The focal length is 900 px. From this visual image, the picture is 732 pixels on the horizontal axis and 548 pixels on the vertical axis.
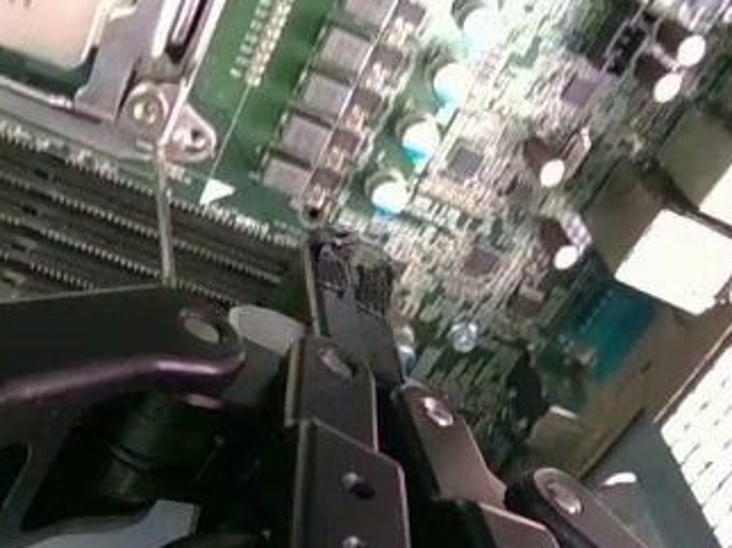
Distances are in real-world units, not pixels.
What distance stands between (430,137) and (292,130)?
30 millimetres

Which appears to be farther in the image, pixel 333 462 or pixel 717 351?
pixel 717 351

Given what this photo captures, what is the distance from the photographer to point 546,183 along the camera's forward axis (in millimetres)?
204

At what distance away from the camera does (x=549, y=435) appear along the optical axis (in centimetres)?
22.2

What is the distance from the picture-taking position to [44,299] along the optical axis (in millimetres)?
102

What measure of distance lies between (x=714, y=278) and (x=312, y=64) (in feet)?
0.31

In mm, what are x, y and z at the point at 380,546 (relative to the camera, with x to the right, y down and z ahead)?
(1, 27, 87)

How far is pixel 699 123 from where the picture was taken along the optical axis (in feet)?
0.67

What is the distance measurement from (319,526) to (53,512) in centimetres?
3.6

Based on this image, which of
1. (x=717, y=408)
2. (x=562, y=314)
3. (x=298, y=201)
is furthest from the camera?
(x=562, y=314)

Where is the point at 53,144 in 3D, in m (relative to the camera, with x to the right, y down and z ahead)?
(-0.071, -0.030, 0.202)

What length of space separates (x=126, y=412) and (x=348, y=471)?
2.9cm

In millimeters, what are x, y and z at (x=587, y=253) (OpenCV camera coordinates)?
(53, -5, 226)

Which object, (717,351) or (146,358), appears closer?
(146,358)

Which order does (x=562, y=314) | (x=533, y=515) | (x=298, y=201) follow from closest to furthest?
(x=533, y=515), (x=298, y=201), (x=562, y=314)

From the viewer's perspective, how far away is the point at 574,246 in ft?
0.70

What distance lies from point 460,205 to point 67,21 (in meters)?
0.10

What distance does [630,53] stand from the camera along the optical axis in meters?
0.19

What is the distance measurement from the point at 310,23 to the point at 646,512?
12.6cm

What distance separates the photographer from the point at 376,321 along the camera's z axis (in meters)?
0.15

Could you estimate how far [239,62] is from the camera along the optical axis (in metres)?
0.20

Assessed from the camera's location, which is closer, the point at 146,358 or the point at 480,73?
the point at 146,358

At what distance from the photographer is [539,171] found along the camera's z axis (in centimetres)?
20.3
